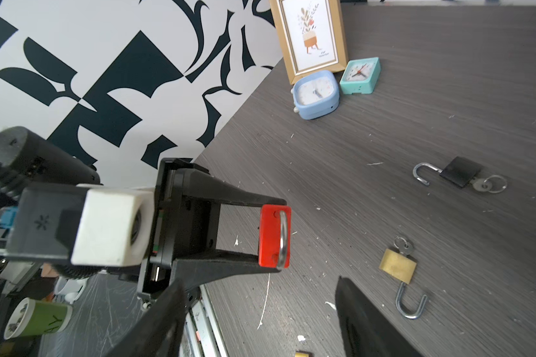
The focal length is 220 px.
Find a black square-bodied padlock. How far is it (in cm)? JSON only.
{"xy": [462, 169], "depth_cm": 28.3}
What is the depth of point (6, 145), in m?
0.160
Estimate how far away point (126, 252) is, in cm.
9.5
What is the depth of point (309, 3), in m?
0.459
